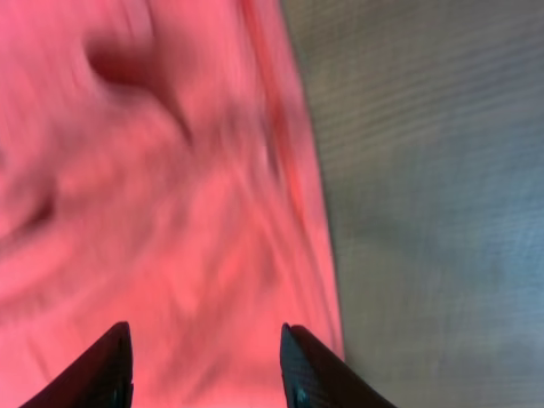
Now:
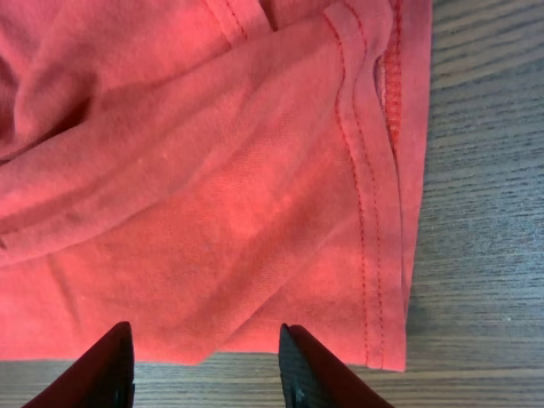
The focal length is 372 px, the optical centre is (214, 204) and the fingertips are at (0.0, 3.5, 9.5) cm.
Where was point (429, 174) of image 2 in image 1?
[336, 242]
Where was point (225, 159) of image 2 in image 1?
[164, 245]
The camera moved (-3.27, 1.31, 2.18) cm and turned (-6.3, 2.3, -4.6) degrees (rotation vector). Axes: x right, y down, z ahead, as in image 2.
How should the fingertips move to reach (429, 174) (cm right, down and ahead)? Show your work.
In image 1: (336, 242)
Lens distortion: small
Corrected for the turn = (336, 242) rotated by (6.3, -2.3, 4.6) degrees = (317, 210)
Parallax in x = 317 - 429 = -112 px
Pixels from centre = 317 - 214 = 103 px
Depth = (focal length * move right - pixels from centre * move ahead) / parallax = (372 * (-3.27) - 103 * 2.18) / (-112) = (-1216.44 - 224.54) / (-112) = -1440.98 / (-112) = 12.9 cm
Right of the camera = (x - centre x) * depth / focal length = (429 - 214) * 12.9 / 372 = 7.5 cm
Down from the camera = (y - centre y) * depth / focal length = (174 - 204) * 12.9 / 372 = -1.0 cm
Offset = (right, down, depth) - fingertips = (7.5, -1.0, 12.9) - (0.0, 3.5, 9.5) = (7.5, -4.5, 3.4) cm
Would the fingertips close on that exact spot? no
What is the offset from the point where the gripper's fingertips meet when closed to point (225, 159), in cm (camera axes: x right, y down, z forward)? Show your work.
In image 1: (164, 245)
Lens distortion: small
Corrected for the turn = (164, 245) rotated by (6.3, -2.3, 4.6) degrees = (148, 199)
Parallax in x = 148 - 225 = -77 px
Pixels from centre = 148 - 214 = -66 px
Depth = (focal length * move right - pixels from centre * move ahead) / parallax = (372 * (-3.27) - (-66) * 2.18) / (-77) = (-1216.44 - (-143.88)) / (-77) = -1072.56 / (-77) = 13.9 cm
Right of the camera = (x - centre x) * depth / focal length = (225 - 214) * 13.9 / 372 = 0.4 cm
Down from the camera = (y - centre y) * depth / focal length = (159 - 204) * 13.9 / 372 = -1.7 cm
Offset = (right, down, depth) - fingertips = (0.4, -1.7, 13.9) - (0.0, 3.5, 9.5) = (0.4, -5.2, 4.4) cm
Would the fingertips close on that exact spot? no
